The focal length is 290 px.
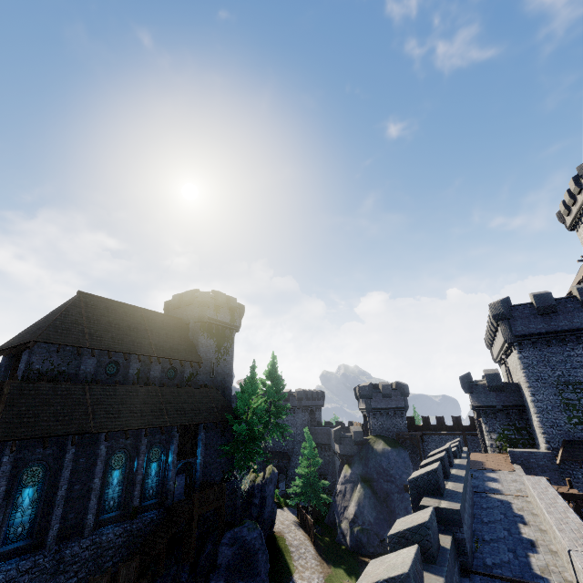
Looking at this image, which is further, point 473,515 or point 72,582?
point 72,582

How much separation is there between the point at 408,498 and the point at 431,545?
32.0 meters

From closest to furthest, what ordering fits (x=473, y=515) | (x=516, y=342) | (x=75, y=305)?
(x=473, y=515), (x=75, y=305), (x=516, y=342)

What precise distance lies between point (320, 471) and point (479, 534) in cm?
4591

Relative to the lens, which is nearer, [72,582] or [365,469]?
[72,582]

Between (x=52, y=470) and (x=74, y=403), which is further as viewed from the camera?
(x=74, y=403)

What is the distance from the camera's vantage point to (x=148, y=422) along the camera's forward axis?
75.7 ft

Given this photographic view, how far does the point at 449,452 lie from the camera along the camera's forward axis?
648 inches

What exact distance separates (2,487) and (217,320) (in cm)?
2242

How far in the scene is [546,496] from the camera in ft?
42.4

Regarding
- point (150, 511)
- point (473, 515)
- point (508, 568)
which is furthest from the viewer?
point (150, 511)

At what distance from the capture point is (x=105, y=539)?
18.7 meters

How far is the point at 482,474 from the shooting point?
21.4m

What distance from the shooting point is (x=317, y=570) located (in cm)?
2753

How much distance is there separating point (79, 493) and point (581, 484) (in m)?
35.6

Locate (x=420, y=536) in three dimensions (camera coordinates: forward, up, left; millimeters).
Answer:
(8195, -6902, -3624)

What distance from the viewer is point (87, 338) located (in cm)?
2348

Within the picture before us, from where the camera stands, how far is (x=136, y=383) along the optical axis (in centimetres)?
2500

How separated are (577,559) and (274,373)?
2924 centimetres

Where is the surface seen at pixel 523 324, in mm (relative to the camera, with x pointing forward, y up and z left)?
(26359, -3007, -20964)

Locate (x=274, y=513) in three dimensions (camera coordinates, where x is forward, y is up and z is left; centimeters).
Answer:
(3072, -2338, 178)

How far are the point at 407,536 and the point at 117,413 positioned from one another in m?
21.1

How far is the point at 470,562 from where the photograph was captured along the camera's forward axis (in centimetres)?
952
